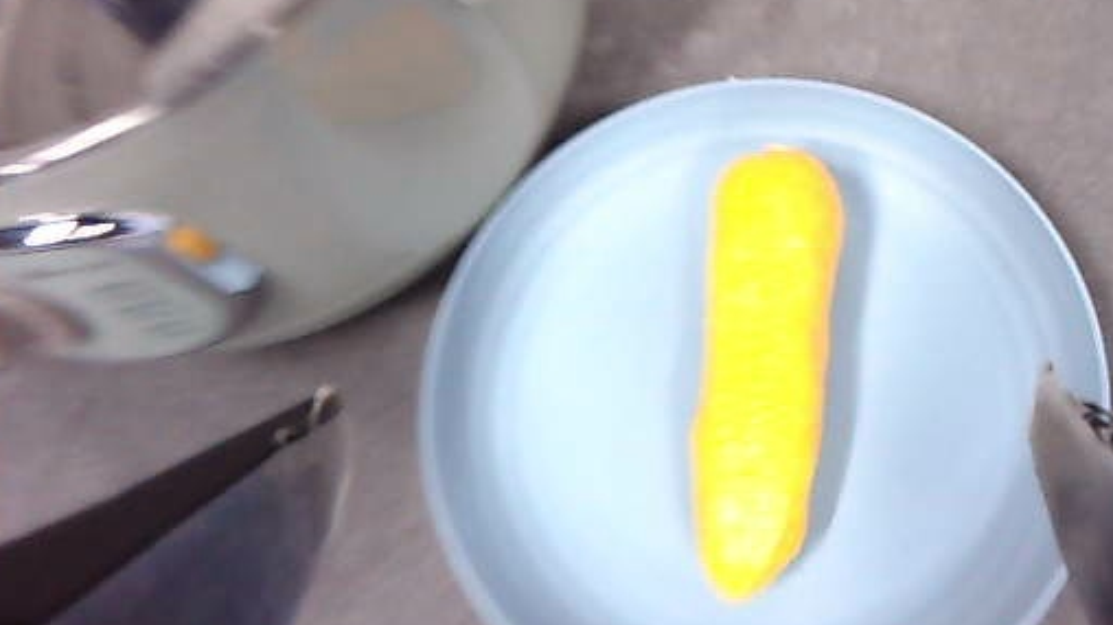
Width of the corn located at [765, 365] please. Use cm. Round it. Tell me briefly. A grasp on the corn located at [765, 365] requires a jaw opening of about 4 cm.
Work out how far the corn located at [765, 365] is from the camera's viewpoint. Use cm. Round it. Tell me briefly. From where the picture was taken, the corn located at [765, 365] is about 27 cm away.
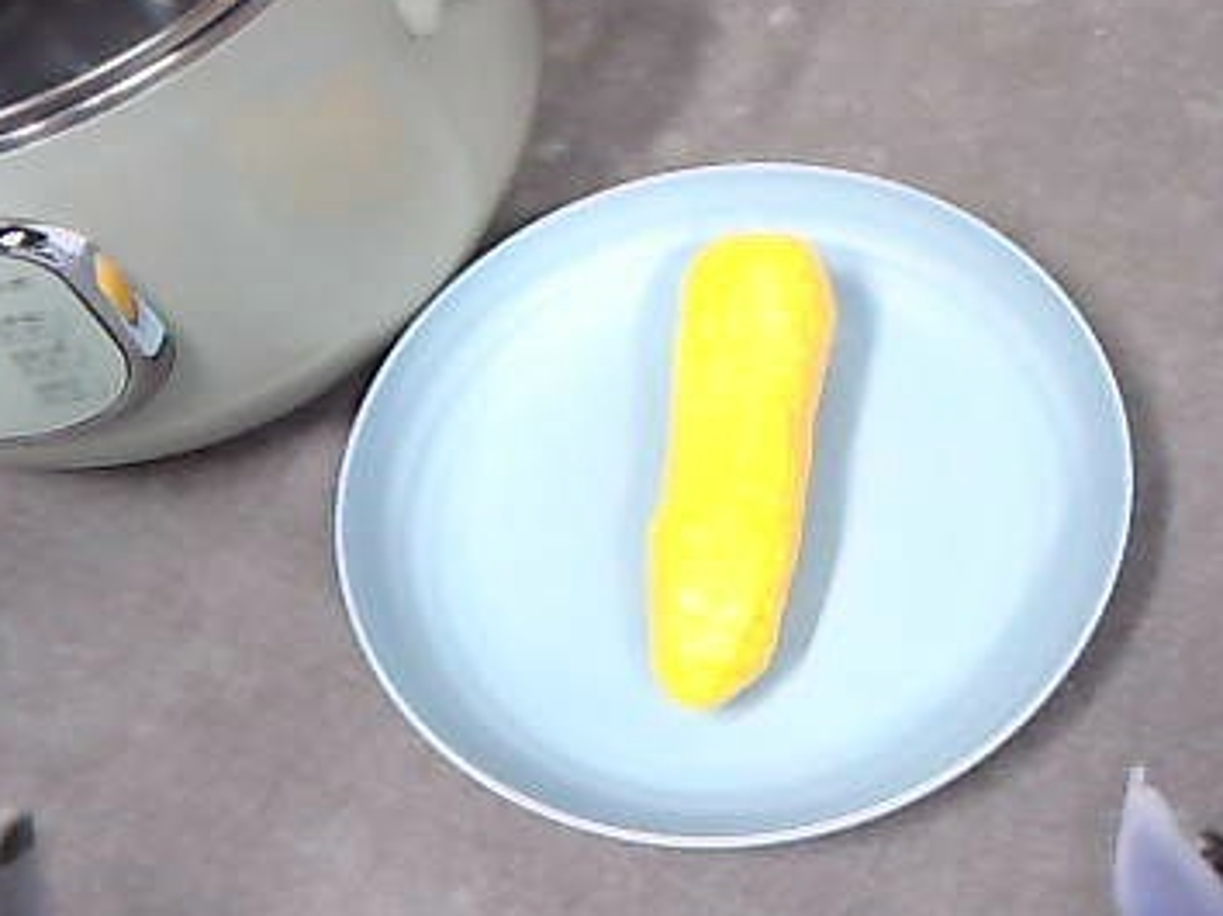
Work out how far the steamer located at [157, 146] is from the camera's viewpoint. Use cm. Round it. Tell me briefly. From where the picture was taken, the steamer located at [157, 146] is about 35 cm away.
